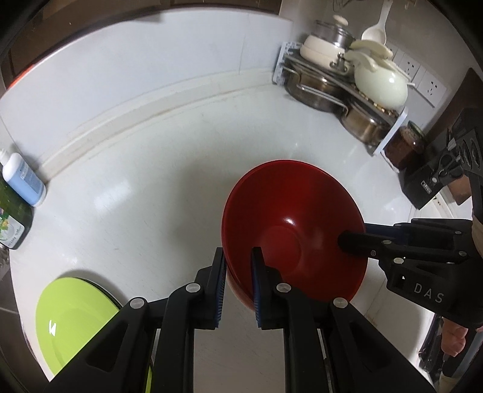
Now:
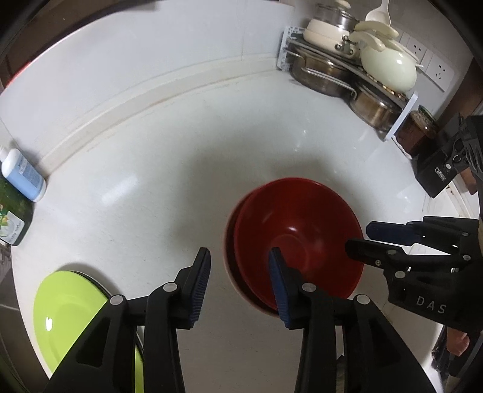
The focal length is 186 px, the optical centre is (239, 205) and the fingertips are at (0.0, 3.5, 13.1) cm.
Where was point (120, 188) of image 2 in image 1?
[121, 197]
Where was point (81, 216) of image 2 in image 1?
[83, 223]
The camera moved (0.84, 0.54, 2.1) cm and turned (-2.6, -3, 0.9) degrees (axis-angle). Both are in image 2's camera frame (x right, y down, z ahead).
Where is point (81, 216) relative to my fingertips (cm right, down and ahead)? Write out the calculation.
Same point in image 1: (83, 223)
Lens distortion: too large to triangulate
Depth by eye ~ 21.4 cm
Right of the camera ~ -25.0 cm
Down from the camera ~ 1.7 cm
From the fingertips = (right, down, depth) - fingertips = (-25.0, 1.7, 21.4) - (0.0, 3.5, 13.1) = (-25.0, -1.8, 8.3) cm
If I closed now, would that point be between the fingertips? no
